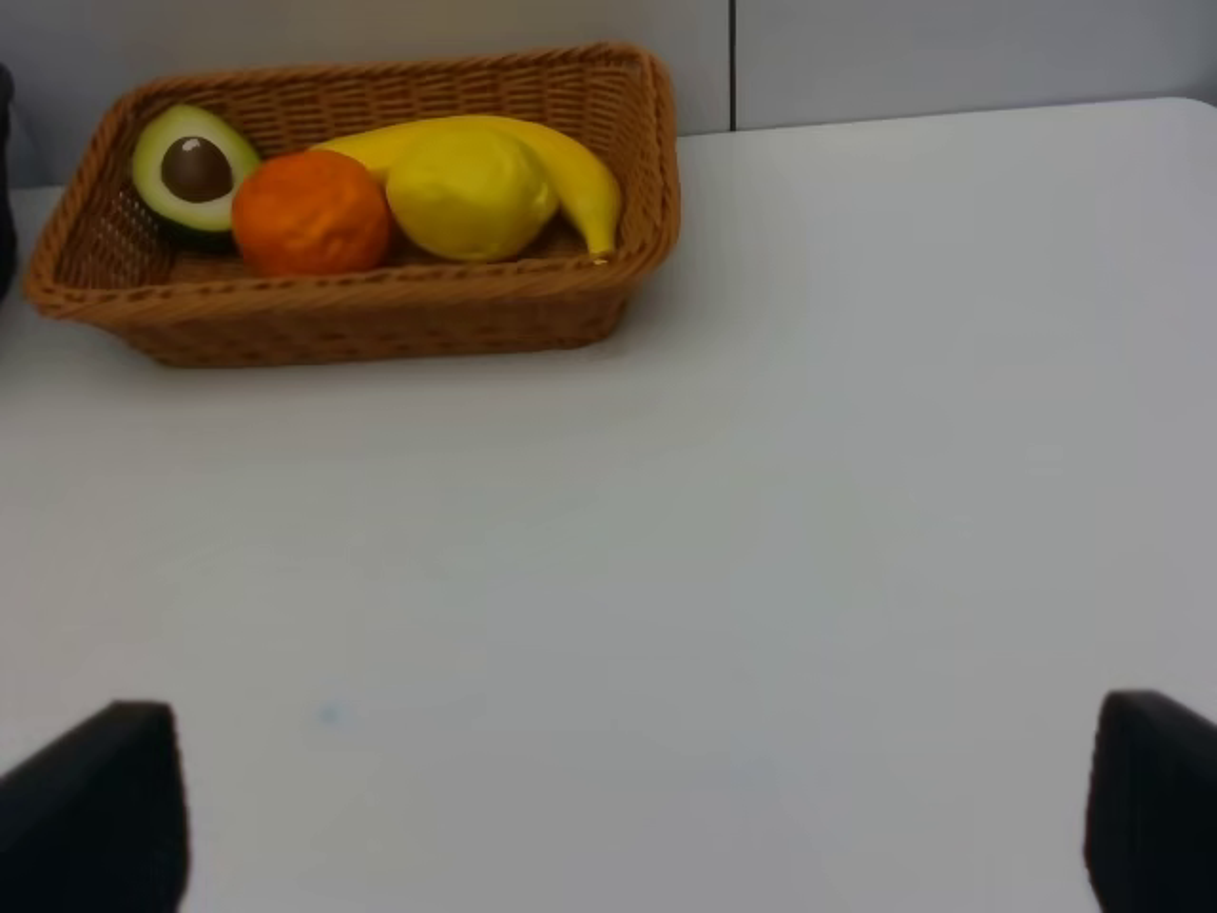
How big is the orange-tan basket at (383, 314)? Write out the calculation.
Physical size ~ 29.7 cm
Opposite edges: (40, 237), (679, 189)
Size in the image = sqrt((679 - 40)**2 + (237 - 189)**2) = 641 px
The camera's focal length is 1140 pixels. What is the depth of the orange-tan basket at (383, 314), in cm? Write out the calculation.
Depth = focal length * physical size / size in the image = 1140 * 29.7 / 641 = 52.8 cm
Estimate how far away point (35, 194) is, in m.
0.687
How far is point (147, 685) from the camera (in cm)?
44.6
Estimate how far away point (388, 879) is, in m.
0.385
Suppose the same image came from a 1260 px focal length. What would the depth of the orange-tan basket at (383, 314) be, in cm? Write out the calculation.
Depth = focal length * physical size / size in the image = 1260 * 29.7 / 641 = 58.4 cm
